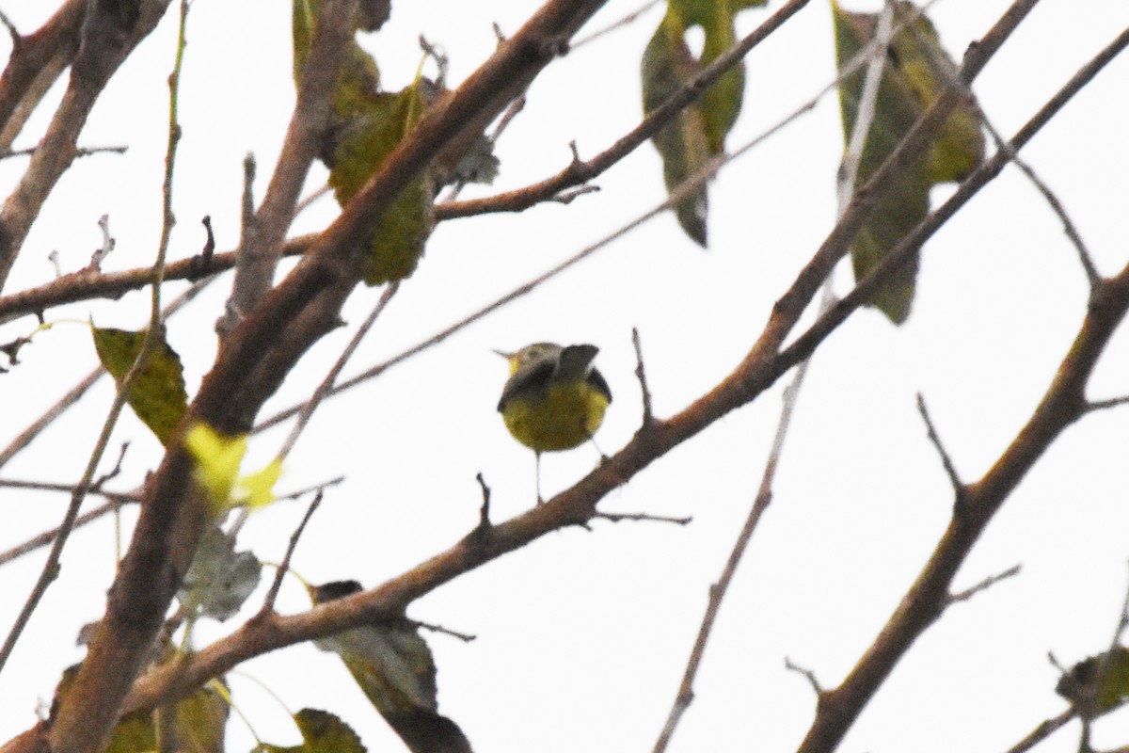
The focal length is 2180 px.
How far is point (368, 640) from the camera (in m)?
1.092
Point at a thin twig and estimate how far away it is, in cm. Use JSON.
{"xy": [1012, 157], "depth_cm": 101.0}
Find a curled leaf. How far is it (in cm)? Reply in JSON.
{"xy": [219, 577], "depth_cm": 98.3}
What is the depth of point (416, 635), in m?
1.123
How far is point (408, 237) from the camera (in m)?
1.014
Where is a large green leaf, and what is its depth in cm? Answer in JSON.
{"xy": [366, 163], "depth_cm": 107.0}
